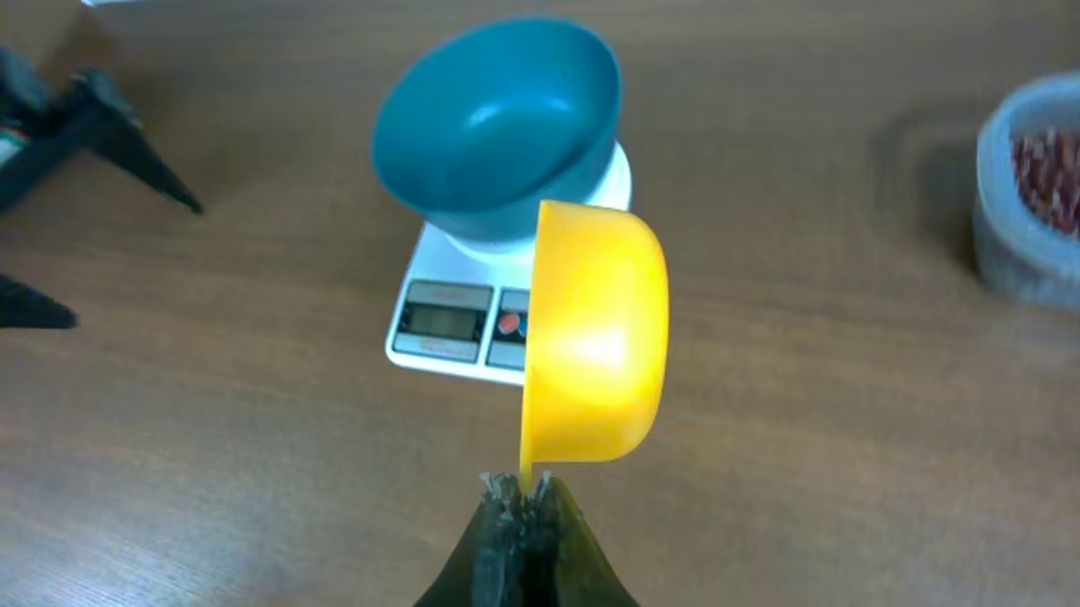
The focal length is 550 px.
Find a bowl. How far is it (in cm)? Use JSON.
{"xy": [496, 125], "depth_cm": 42.7}
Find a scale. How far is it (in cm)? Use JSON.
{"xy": [459, 326], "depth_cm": 38.3}
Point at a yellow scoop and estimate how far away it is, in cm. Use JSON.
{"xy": [598, 300], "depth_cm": 9.7}
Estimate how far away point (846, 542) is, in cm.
28.4
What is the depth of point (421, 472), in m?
0.360
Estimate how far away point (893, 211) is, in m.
0.360
